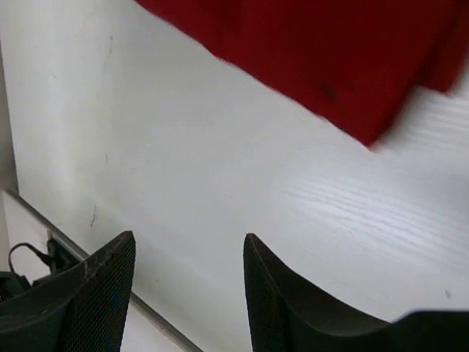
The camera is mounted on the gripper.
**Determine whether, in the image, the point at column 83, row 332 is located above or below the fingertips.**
below

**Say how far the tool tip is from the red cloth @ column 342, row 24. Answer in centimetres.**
16.9 cm

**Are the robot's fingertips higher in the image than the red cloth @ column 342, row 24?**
no

